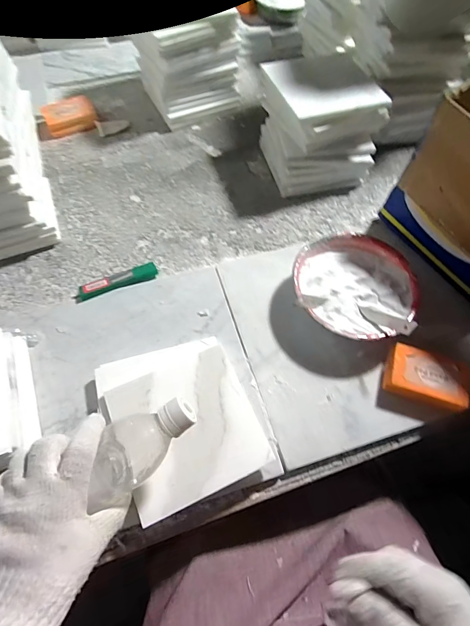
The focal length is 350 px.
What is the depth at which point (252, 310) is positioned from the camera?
50.6 centimetres

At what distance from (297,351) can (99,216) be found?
1.309ft

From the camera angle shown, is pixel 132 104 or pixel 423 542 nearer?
pixel 423 542

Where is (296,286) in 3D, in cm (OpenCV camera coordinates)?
(8.4, -3.6, 47.5)

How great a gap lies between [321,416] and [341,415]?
0.027 metres

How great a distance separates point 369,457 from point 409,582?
17.7 centimetres

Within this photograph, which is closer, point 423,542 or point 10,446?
point 10,446

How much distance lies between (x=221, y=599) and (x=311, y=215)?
1.834 feet

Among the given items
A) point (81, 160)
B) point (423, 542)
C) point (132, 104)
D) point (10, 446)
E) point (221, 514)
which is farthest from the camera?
point (132, 104)

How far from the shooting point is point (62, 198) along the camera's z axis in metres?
0.614

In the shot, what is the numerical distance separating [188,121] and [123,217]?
26.8 centimetres

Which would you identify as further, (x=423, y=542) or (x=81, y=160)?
(x=81, y=160)

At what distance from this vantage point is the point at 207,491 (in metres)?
0.372

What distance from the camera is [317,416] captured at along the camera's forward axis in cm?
43.8

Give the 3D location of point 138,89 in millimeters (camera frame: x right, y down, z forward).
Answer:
(-206, -479, 751)

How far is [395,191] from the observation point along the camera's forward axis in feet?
1.774

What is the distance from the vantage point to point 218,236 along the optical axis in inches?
22.80

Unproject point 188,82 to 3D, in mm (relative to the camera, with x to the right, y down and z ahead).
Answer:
(-85, -425, 646)

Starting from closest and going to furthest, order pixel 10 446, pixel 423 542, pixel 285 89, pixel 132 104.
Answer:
1. pixel 10 446
2. pixel 423 542
3. pixel 285 89
4. pixel 132 104

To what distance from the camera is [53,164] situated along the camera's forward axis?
2.121 feet

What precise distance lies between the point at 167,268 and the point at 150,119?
0.371 meters

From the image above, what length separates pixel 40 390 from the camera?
44.5cm

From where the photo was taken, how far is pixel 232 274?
537mm
